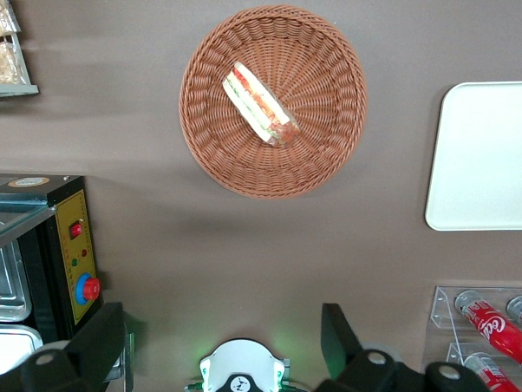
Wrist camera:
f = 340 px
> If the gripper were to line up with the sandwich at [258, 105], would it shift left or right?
For the sandwich at [258, 105], it's right.
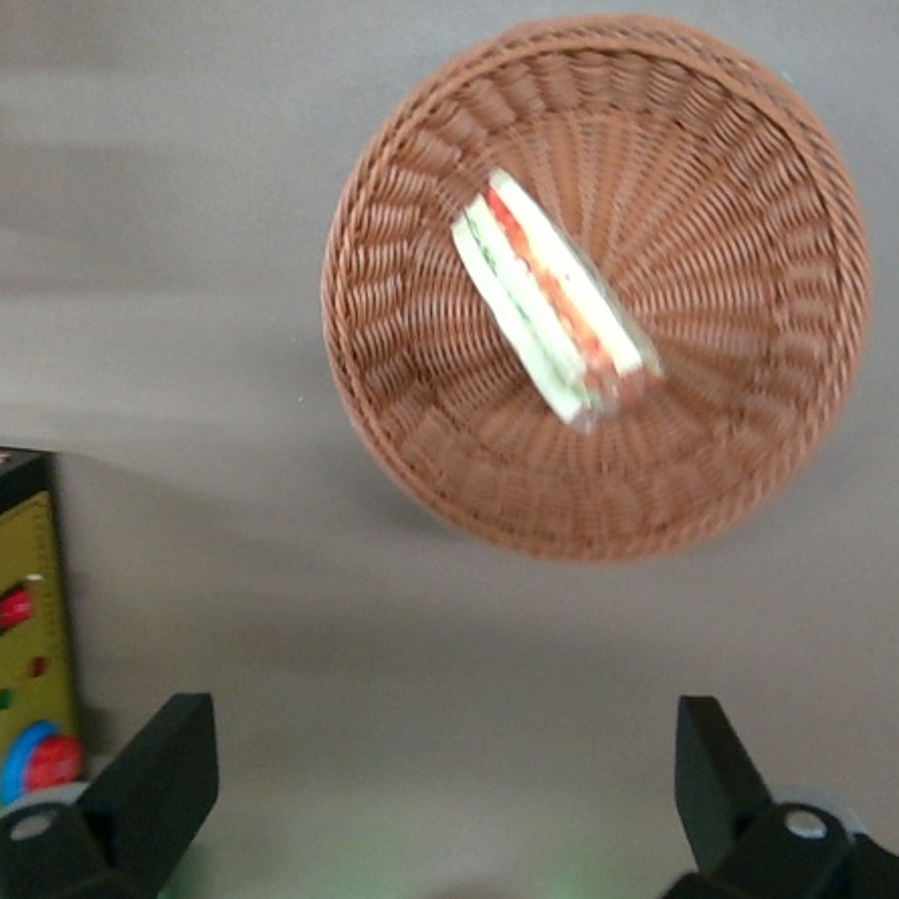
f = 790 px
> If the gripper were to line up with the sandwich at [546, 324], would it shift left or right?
For the sandwich at [546, 324], it's right.
